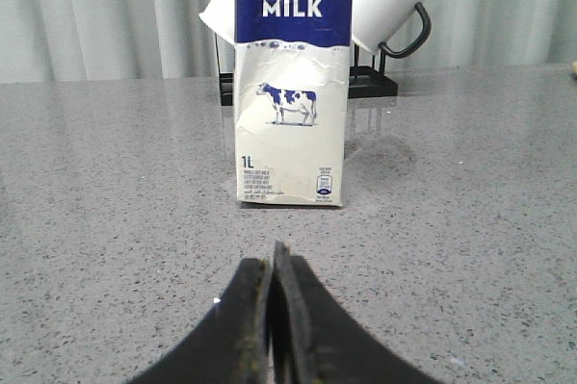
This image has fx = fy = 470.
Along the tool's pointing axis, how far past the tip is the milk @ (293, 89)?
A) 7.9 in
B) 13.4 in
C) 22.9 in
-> A
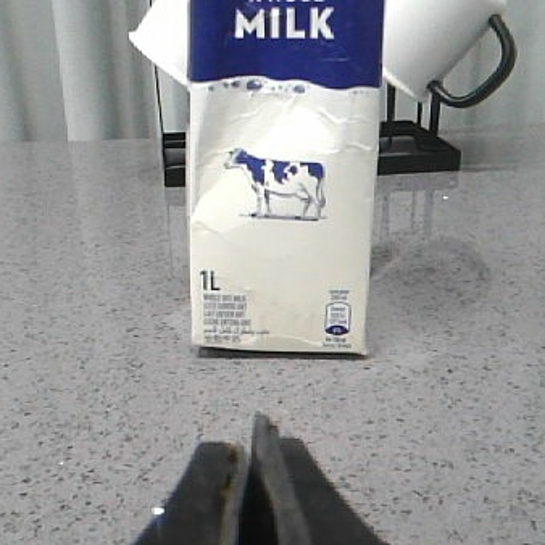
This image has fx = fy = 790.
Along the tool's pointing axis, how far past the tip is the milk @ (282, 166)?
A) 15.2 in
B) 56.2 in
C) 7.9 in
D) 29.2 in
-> C
